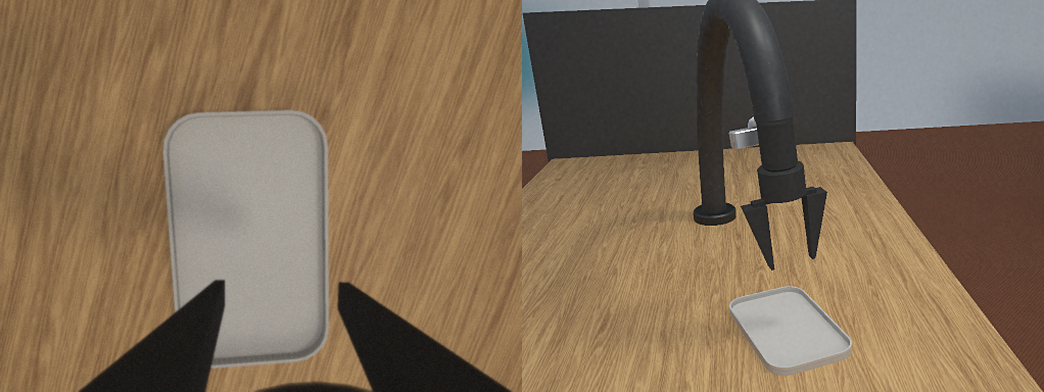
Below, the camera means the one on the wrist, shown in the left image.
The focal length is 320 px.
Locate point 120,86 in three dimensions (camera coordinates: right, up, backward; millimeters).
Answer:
(-103, 80, -239)

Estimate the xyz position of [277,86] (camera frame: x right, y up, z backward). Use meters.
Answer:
(0.013, 0.083, -0.247)

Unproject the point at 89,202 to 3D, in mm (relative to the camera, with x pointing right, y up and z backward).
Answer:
(-131, -5, -248)

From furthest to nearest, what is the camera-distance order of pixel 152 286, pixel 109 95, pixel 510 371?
pixel 510 371, pixel 152 286, pixel 109 95

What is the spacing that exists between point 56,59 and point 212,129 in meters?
0.122

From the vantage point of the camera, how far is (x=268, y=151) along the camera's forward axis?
0.250 metres

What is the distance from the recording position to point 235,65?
242mm

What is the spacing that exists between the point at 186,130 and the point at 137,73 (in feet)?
0.176

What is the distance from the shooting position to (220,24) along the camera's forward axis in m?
0.238

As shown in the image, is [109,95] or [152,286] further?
[152,286]

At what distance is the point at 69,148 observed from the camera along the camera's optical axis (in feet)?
0.794

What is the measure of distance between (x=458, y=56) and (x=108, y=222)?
0.302m

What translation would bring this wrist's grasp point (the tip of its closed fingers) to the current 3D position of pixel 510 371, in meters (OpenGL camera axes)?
(0.217, -0.111, -0.134)

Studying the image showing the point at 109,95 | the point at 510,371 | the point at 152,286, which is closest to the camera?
the point at 109,95

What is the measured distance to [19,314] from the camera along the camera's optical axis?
25.6cm

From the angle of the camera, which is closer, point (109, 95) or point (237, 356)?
point (109, 95)

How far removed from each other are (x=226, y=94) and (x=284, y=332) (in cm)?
19.8

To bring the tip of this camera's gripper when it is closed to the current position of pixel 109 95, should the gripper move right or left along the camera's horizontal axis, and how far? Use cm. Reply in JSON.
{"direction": "left", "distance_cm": 12.2}

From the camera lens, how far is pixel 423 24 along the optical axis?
0.814ft

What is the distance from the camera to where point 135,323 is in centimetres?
26.4

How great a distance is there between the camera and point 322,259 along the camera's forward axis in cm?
26.5

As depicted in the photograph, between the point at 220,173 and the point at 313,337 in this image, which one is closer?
the point at 220,173

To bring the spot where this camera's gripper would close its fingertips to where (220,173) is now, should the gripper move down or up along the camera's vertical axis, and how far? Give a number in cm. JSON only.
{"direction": "up", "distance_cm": 6.6}

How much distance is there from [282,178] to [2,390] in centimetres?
28.5

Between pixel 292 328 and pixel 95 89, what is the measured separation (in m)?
0.242

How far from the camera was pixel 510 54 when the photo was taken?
0.256 metres

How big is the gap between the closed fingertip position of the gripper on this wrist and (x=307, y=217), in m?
0.106
